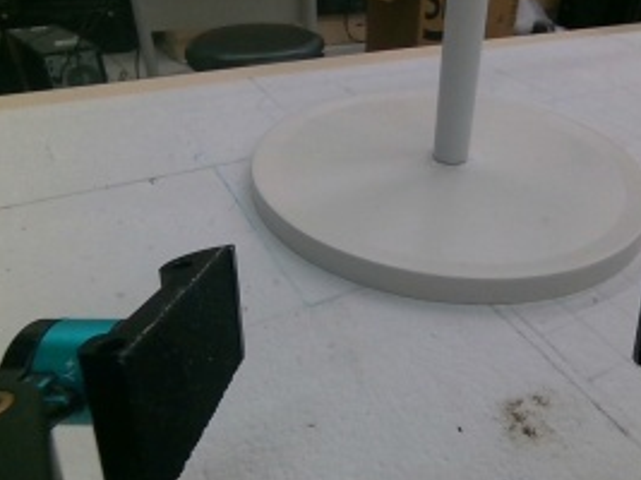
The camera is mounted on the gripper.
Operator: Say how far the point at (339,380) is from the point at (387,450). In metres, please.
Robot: 0.031 m
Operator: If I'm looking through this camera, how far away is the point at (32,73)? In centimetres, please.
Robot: 162.3 cm
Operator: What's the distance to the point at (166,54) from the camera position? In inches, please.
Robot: 73.3 in
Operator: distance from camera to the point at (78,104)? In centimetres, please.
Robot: 40.0 cm
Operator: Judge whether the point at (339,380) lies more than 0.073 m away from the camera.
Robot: yes
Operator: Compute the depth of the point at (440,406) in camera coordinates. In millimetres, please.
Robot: 165 mm
